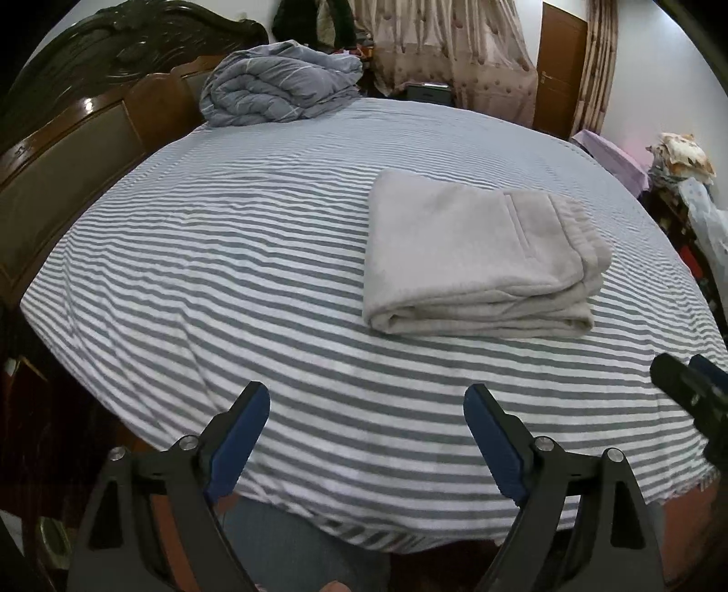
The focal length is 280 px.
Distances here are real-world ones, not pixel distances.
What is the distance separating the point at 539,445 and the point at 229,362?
0.254 metres

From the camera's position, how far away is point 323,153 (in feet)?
1.781

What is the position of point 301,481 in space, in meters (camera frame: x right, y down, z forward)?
(-0.053, 0.145, 0.195)

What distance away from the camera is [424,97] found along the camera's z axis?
243.3 centimetres

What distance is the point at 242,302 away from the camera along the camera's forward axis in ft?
0.931

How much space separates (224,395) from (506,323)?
0.283 m

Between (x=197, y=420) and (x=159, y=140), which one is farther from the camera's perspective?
(x=159, y=140)

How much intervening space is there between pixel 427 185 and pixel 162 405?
16.11 inches

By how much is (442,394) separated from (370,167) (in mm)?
439

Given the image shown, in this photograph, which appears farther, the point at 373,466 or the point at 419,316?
the point at 419,316

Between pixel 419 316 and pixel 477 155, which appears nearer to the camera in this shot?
pixel 419 316

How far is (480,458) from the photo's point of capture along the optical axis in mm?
197

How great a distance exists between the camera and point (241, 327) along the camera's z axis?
264 millimetres

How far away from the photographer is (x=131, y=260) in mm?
334

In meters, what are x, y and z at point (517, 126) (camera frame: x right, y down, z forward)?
(0.770, -0.916, 1.031)

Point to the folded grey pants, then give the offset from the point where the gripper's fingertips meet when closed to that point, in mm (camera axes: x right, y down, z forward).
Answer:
(478, 264), offset (112, -77, 128)

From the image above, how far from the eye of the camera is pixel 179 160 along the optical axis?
1.994 ft

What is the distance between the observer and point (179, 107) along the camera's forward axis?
0.744 metres

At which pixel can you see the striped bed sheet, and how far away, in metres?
[228, 273], 0.309 metres
